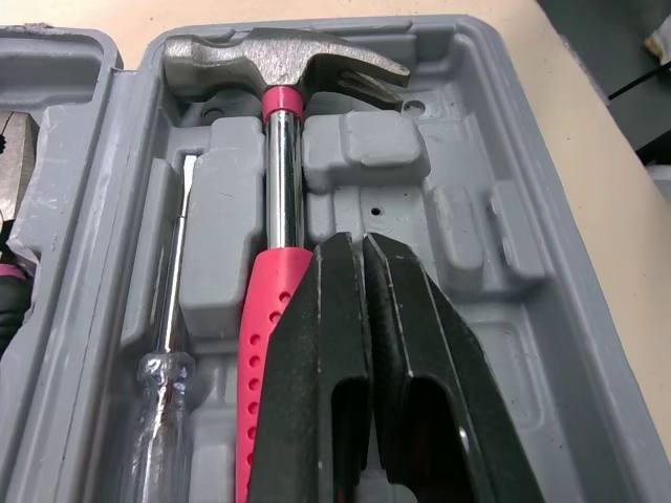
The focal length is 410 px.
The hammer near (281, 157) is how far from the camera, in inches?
4.4 inches

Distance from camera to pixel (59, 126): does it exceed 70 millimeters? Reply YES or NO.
YES

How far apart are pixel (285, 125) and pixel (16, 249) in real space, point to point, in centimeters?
7.5 centimeters

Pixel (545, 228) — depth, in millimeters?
99 millimeters

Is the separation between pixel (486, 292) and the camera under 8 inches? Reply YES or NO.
YES

